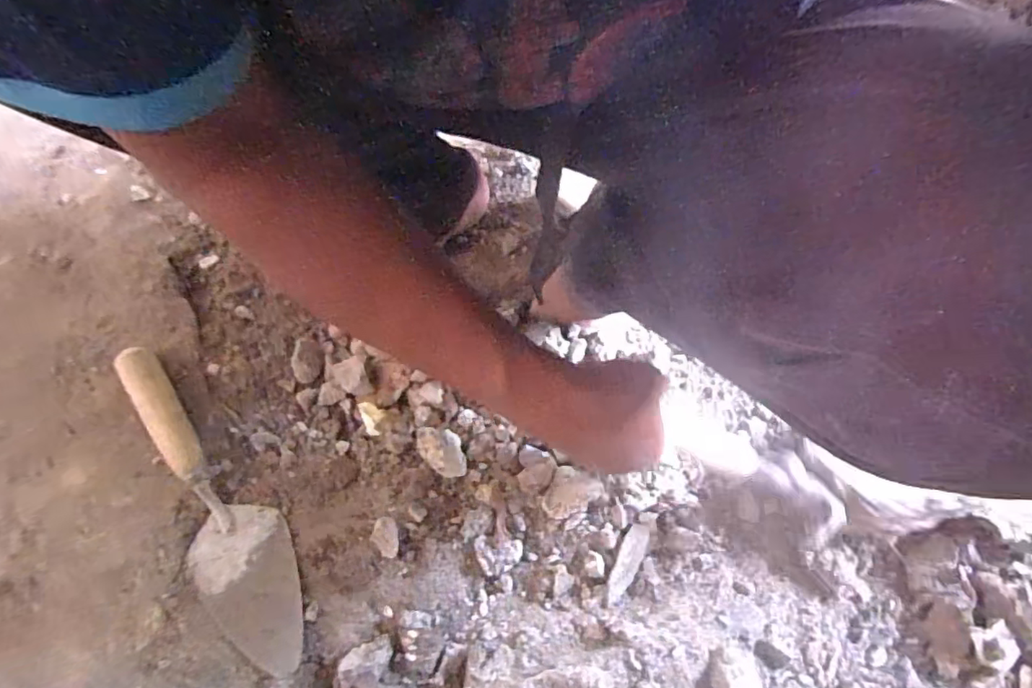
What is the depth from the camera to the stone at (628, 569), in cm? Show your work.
Edges: (642, 523), (611, 606)
Actual size across the line of sight ≈ 7.7 cm
Size in pixels = √((642 - 611)² + (606 - 523)²) = 89 px
Focal length ≈ 580 px
Distance from the camera = focal length × actual size / size in pixels = 580 × 7.7 / 89 = 50.2 cm
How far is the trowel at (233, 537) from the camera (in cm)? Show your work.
Edges: (152, 353), (264, 674)
Actual size across the line of sight ≈ 30.0 cm
Size in pixels = √((264 - 152)² + (674 - 353)²) = 340 px
Distance from the camera = focal length × actual size / size in pixels = 580 × 30.0 / 340 = 51.2 cm
